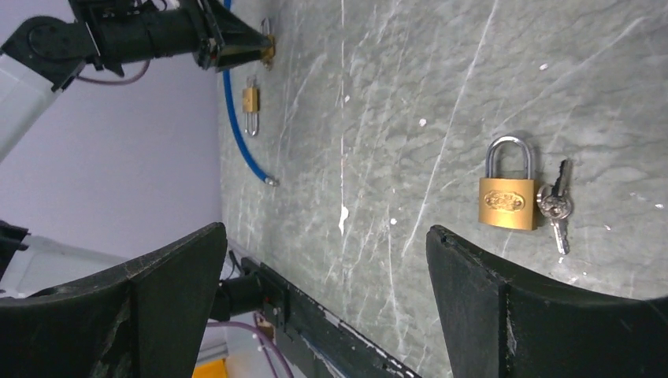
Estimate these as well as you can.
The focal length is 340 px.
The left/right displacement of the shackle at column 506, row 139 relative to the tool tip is 11 cm to the right.
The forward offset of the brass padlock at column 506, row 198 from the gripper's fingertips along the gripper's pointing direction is 5 cm.
